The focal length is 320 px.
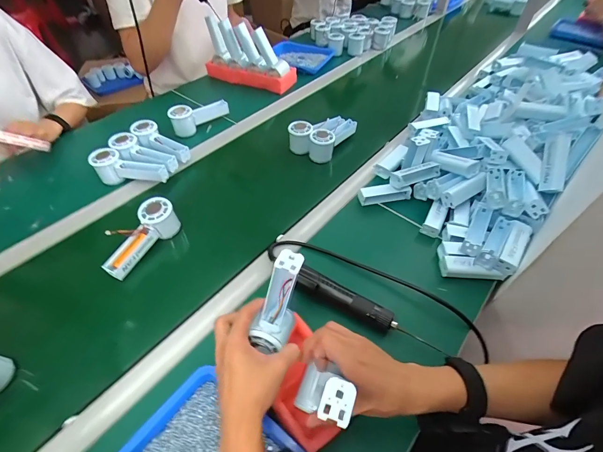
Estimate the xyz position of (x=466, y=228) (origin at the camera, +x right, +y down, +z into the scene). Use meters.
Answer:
(0.302, 0.004, 0.586)

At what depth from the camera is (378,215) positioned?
659 millimetres

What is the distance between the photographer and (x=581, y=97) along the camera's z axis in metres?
0.736

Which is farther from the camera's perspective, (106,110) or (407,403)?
(106,110)

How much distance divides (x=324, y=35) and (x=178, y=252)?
1096 millimetres

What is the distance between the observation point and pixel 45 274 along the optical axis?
0.811 meters

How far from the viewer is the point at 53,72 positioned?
35.25 inches

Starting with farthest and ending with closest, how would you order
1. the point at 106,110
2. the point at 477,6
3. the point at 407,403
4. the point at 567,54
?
the point at 477,6 > the point at 106,110 > the point at 567,54 > the point at 407,403

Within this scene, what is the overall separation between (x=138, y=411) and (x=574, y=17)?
2086 millimetres

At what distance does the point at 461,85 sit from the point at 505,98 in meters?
0.528

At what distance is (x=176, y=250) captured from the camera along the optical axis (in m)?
0.645

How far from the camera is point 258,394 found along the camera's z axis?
1.015 feet

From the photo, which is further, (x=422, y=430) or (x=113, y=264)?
(x=113, y=264)

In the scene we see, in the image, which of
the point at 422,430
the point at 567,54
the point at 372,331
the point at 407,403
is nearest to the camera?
the point at 407,403

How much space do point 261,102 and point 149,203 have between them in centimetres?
59.8

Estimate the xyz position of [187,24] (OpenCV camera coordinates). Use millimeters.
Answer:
(-365, -645, 1018)

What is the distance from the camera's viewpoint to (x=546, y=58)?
95.4cm

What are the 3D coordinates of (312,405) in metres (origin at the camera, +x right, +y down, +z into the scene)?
(0.011, 0.191, 0.340)

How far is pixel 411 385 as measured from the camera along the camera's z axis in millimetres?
343

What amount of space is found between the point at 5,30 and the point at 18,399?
0.847 metres

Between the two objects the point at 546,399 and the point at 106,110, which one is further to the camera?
the point at 106,110

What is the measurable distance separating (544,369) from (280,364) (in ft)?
1.012

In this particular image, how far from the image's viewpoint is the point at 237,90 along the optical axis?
1.058 m
